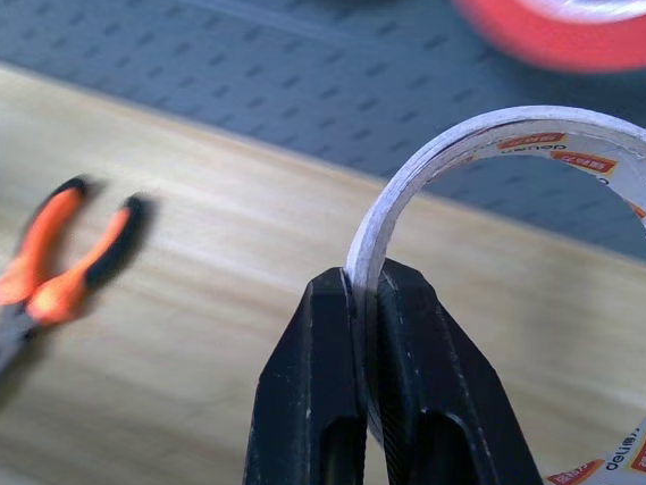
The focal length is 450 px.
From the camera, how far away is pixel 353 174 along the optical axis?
34.5 cm

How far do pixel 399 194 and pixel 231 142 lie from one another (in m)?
0.260

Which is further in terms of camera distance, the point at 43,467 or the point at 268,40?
the point at 268,40

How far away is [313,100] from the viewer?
0.301 meters

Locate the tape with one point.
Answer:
(596, 307)

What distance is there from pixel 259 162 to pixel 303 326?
0.856 feet

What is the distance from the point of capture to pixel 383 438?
0.080 metres

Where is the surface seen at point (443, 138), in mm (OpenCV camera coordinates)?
(24, -21, 90)

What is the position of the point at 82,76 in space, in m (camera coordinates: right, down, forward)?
(-0.193, -0.133, 0.354)

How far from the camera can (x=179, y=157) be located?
318mm

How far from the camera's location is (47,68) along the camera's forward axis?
1.179 feet

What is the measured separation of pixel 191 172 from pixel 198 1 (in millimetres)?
107

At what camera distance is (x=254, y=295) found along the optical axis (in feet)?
0.889

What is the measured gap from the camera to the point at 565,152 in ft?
0.334

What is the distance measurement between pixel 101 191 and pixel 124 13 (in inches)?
4.64

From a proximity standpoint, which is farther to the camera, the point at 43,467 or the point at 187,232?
the point at 187,232

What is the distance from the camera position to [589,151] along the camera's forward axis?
0.101 meters

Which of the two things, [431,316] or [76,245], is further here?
[76,245]
